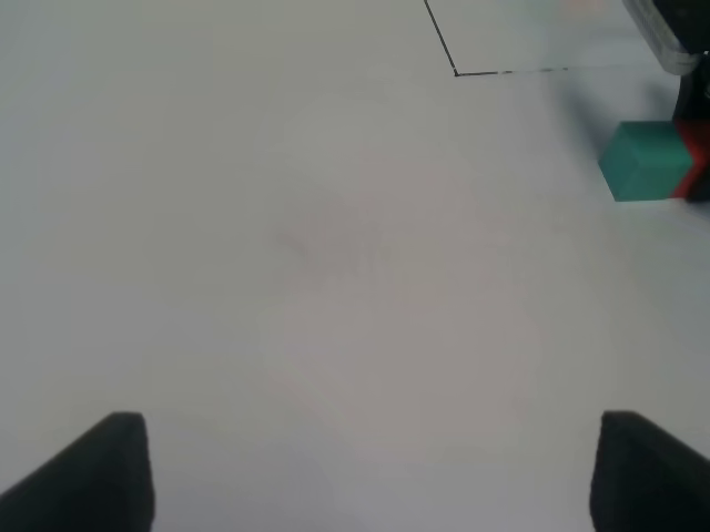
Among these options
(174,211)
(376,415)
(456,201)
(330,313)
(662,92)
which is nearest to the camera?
(376,415)

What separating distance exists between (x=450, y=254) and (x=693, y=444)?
176 millimetres

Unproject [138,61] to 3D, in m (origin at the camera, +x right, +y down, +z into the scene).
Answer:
(-0.169, -0.158, 0.514)

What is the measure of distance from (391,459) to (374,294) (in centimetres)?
10.4

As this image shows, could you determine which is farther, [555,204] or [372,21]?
[372,21]

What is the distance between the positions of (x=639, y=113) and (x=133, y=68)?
39.3cm

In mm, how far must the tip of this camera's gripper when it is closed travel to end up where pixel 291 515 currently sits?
228

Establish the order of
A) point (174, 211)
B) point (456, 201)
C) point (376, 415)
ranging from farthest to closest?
point (456, 201) → point (174, 211) → point (376, 415)

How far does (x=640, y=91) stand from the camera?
21.81 inches

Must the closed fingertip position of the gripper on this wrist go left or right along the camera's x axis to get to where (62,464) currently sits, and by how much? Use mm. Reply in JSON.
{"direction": "left", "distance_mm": 46}

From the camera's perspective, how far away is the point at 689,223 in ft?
1.555

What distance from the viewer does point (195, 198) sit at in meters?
0.442

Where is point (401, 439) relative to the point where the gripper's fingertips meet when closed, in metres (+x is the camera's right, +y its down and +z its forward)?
(0.018, 0.060, 0.236)

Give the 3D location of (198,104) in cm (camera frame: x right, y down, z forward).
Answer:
(-11.9, -12.1, 49.4)

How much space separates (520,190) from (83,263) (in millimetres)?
292

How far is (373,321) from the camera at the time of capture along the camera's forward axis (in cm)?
40.1

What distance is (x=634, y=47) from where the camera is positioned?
588 mm

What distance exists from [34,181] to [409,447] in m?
0.291

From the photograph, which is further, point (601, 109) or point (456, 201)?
point (601, 109)

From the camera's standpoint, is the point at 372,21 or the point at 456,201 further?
the point at 372,21

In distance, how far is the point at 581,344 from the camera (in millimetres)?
407

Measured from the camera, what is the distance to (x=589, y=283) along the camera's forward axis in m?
0.435

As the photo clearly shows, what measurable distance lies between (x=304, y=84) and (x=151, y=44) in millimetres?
124

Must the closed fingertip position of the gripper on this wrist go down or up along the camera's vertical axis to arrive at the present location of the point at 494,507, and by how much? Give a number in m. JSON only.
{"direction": "down", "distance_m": 0.090}

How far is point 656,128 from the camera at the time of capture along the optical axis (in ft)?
1.543

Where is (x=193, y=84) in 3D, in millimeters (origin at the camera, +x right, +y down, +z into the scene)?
(-125, -138, 505)

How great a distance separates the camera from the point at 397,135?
0.496 metres
